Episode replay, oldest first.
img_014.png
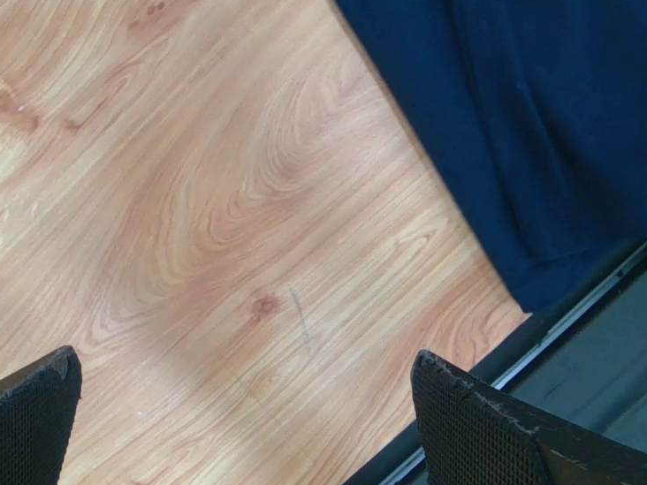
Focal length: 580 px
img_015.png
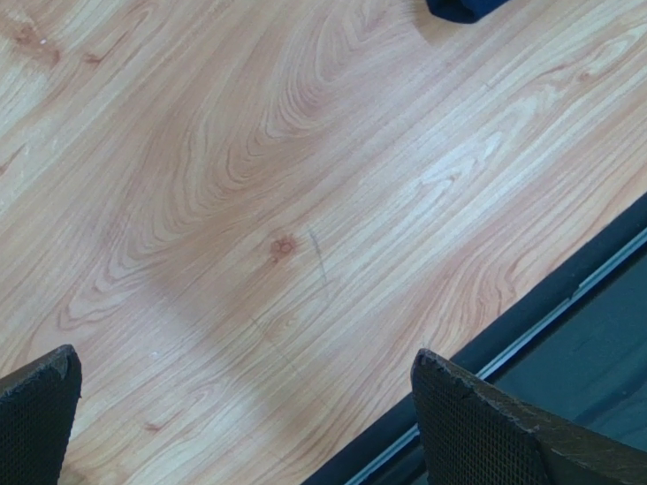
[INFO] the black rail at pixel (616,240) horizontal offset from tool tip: right by 21.2 centimetres
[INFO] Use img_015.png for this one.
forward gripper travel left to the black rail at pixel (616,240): 15.2 centimetres
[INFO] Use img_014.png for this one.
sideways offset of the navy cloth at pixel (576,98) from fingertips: right by 18.0 centimetres
